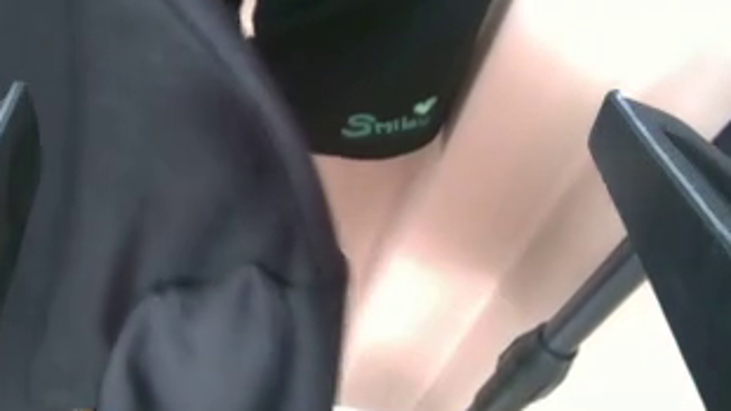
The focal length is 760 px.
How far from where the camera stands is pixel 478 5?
0.58 m

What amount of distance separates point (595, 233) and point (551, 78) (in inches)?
5.90

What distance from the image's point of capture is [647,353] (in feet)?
2.49

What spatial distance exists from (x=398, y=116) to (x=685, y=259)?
56.6 cm

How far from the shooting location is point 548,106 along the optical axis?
0.67 meters

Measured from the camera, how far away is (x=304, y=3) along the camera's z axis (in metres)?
0.57

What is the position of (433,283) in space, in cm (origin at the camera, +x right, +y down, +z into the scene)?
(7.6, 8.8, 90.4)

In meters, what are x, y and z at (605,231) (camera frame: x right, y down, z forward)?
(0.203, 0.021, 0.687)

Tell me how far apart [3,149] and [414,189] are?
676 mm

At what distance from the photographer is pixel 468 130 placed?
2.321 feet

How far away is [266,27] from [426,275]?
41.7cm

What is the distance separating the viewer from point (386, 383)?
1.12 metres

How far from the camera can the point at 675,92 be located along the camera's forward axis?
608 millimetres

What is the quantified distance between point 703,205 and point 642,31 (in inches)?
20.40

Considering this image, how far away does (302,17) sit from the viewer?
57.6 centimetres

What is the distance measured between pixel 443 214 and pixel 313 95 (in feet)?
0.74

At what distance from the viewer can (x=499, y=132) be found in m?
0.70

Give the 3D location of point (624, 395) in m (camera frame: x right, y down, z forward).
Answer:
(0.256, 0.190, 0.814)
